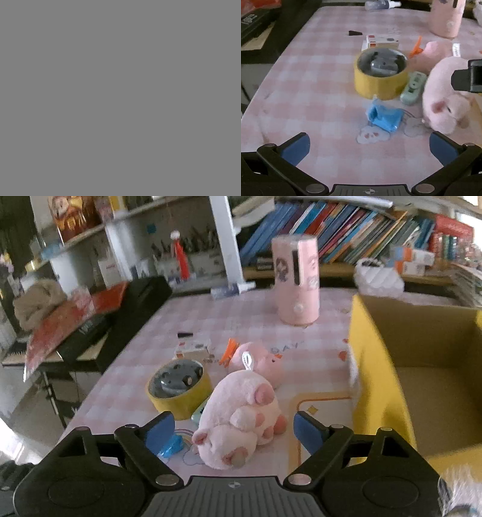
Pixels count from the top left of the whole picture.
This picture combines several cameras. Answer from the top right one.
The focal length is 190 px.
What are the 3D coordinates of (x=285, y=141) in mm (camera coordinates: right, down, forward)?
(-101, 57, 229)

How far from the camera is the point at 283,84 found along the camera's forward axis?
12.04 inches

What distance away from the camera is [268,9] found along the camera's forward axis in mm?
414

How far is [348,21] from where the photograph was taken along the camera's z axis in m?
0.48

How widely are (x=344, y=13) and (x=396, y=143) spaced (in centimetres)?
44.2

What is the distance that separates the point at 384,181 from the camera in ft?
0.64

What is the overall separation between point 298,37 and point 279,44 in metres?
0.06

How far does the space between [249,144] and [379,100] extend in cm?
20.1

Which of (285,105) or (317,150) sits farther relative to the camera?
(285,105)

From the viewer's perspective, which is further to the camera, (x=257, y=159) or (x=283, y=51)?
(x=283, y=51)

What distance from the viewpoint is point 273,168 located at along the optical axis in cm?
7.3

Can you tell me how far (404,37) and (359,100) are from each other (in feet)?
0.74

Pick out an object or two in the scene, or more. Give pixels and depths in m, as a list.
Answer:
- blue mask [385,117]: 0.230 m
- smaller pink plush [433,52]: 0.294 m
- tall pink humidifier [449,5]: 0.364 m
- yellow tape roll [380,74]: 0.265 m
- pink plush pig [444,98]: 0.211 m
- pink checked table [309,70]: 0.328 m

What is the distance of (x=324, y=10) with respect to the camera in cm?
54.8

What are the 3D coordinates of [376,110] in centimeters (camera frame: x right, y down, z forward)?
(1.9, 1.6, 23.7)

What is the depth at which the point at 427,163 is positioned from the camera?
0.679 feet

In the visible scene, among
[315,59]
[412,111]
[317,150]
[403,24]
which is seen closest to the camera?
[317,150]

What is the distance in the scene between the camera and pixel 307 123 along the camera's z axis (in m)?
0.25
